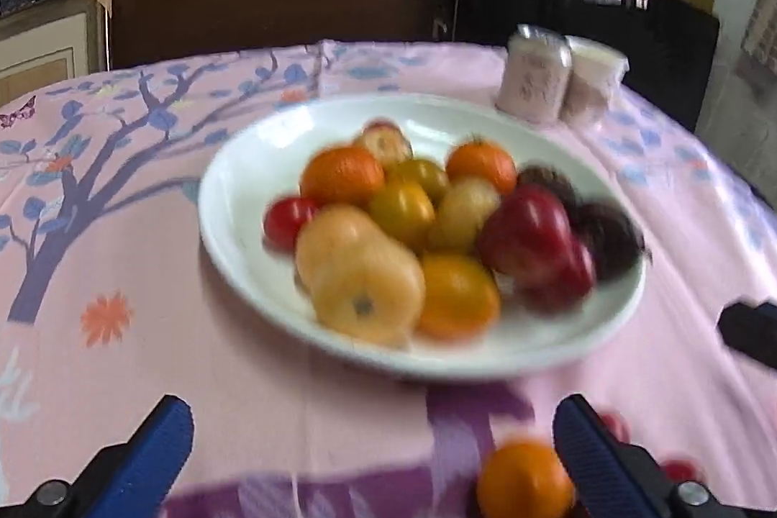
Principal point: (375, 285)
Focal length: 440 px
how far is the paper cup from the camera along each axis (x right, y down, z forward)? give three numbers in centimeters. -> (22.7, -20.8, 36.1)
